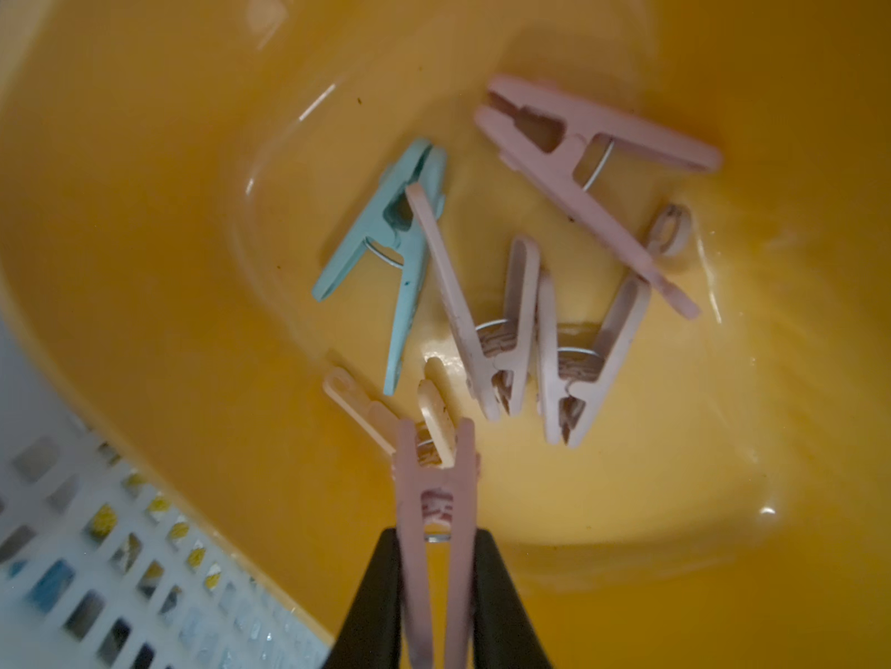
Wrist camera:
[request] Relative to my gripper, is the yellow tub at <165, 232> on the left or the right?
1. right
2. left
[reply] 2.
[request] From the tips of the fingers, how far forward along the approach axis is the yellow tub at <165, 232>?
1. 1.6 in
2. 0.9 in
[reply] 1.
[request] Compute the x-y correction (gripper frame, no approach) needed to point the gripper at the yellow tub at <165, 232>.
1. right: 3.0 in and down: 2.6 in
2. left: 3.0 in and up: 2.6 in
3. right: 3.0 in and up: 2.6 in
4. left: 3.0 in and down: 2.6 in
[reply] 2.
